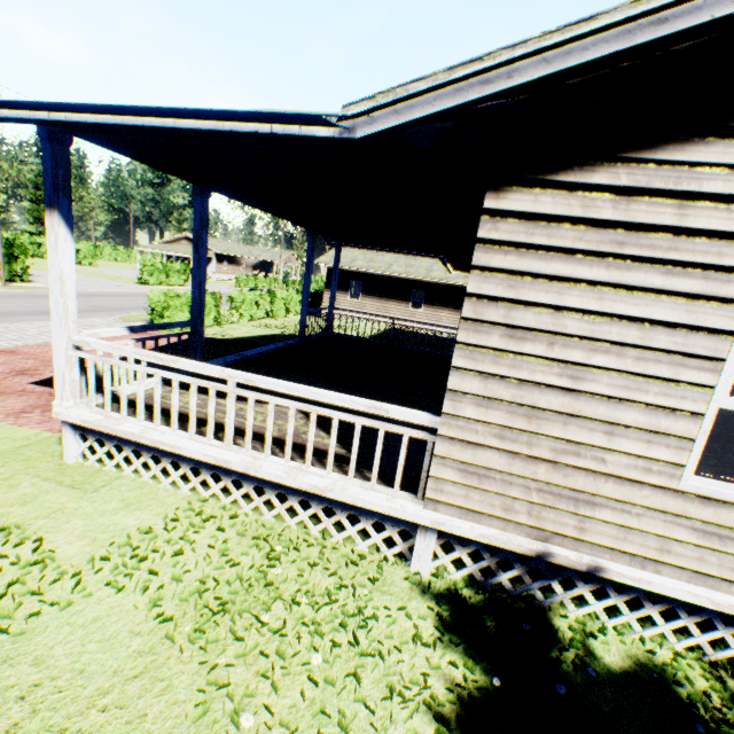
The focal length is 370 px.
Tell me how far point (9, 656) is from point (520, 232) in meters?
5.13

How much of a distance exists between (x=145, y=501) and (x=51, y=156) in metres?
4.19

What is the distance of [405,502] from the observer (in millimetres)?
3920

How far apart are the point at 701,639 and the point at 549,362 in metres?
3.03

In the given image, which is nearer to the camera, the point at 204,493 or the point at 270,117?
the point at 270,117

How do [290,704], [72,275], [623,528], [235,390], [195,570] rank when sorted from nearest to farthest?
1. [290,704]
2. [623,528]
3. [195,570]
4. [235,390]
5. [72,275]

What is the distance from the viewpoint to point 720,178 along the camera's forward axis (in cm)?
273

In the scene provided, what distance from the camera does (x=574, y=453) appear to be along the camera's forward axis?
11.0ft

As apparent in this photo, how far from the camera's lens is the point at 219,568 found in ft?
12.1

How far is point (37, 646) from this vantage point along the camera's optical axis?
2.78m

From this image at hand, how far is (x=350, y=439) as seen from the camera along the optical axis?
543 centimetres

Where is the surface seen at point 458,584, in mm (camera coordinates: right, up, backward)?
(964, -2298, -3881)

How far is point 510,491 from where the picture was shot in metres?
3.59

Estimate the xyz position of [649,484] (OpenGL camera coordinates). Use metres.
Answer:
(2.51, -1.04, -3.25)

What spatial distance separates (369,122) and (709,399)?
3519 millimetres

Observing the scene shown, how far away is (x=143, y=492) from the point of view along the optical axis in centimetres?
469

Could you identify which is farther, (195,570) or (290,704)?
(195,570)

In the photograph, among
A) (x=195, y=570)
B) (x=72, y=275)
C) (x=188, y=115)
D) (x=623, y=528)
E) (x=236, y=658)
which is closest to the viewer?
(x=236, y=658)

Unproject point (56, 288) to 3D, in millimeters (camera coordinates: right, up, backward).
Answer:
(-3867, 979, -4574)

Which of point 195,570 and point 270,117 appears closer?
point 270,117

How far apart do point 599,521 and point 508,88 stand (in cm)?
368

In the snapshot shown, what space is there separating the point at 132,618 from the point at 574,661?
12.6 ft

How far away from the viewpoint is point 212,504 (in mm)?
4664
